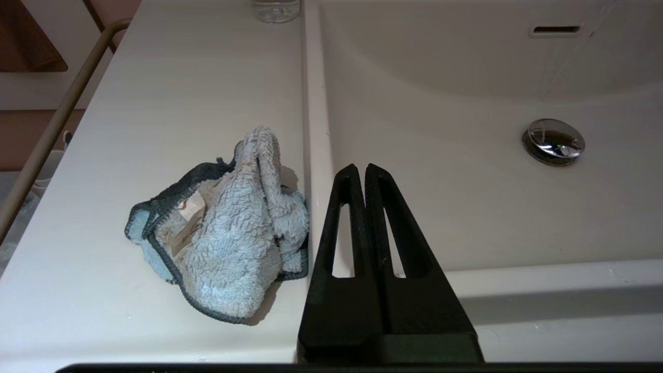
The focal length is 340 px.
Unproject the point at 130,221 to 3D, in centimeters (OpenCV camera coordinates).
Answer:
(-15.3, 2.3, 25.5)

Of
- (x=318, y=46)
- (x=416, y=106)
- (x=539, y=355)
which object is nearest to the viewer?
(x=539, y=355)

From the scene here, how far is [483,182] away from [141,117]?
1.201 feet

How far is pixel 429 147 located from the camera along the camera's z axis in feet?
1.26

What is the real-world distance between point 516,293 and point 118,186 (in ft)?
1.04

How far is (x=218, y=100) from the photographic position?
37.5cm

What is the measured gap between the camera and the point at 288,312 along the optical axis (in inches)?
9.32

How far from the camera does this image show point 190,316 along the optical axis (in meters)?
0.23

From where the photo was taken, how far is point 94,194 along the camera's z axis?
0.29m

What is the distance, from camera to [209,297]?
0.19m

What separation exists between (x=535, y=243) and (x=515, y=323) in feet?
0.35

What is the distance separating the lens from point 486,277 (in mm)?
190

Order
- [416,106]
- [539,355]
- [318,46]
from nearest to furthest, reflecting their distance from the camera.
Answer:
[539,355], [318,46], [416,106]

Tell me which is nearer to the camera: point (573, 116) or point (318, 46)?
point (318, 46)

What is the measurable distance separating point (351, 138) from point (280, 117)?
81 mm

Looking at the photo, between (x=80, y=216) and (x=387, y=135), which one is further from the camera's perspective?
(x=387, y=135)

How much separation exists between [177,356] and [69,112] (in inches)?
12.66

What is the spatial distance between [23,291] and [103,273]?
5.2 centimetres

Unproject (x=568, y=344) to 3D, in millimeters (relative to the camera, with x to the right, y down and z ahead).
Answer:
(164, 106, 232)

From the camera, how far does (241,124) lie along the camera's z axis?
1.161 ft

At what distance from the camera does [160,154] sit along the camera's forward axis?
0.32 m

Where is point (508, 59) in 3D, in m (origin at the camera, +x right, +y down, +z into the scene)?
(0.224, -0.167, 0.424)

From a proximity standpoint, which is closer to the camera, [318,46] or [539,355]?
[539,355]
